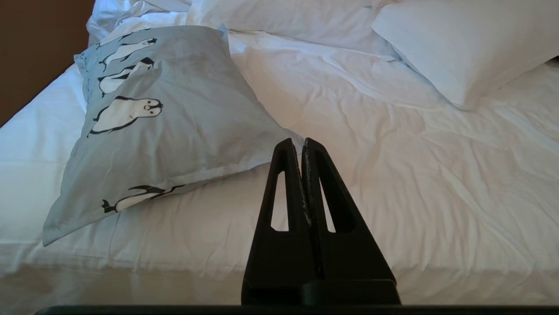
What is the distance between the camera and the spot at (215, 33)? 76.1cm
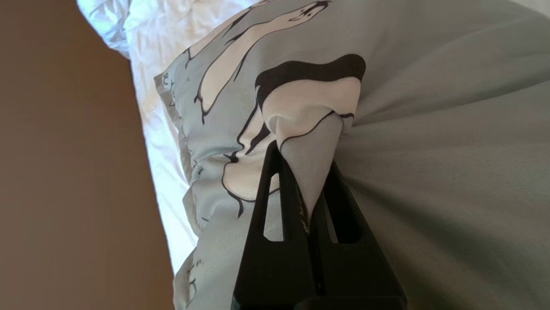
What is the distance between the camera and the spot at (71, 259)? 142.1cm
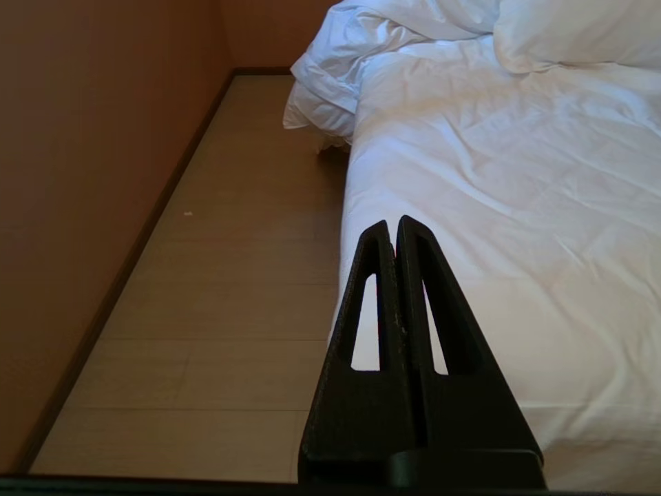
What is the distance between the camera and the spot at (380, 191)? 69.8cm
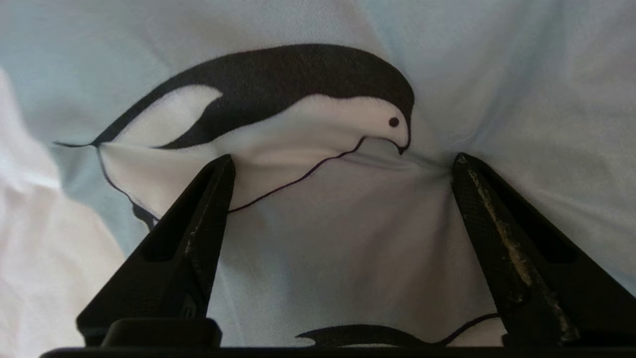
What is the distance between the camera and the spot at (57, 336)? 32.3cm
